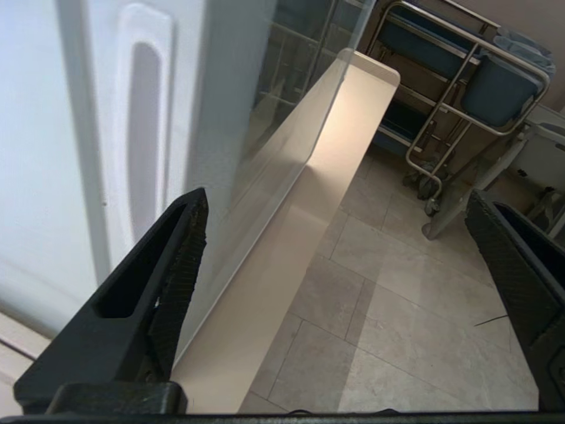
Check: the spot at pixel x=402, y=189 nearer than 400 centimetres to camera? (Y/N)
Y

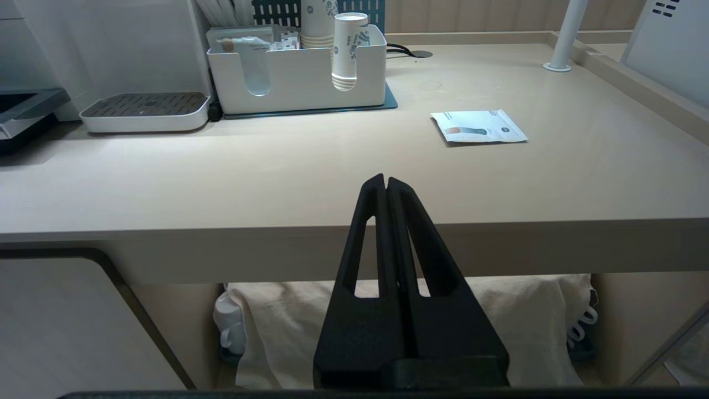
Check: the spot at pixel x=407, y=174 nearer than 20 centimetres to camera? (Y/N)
N

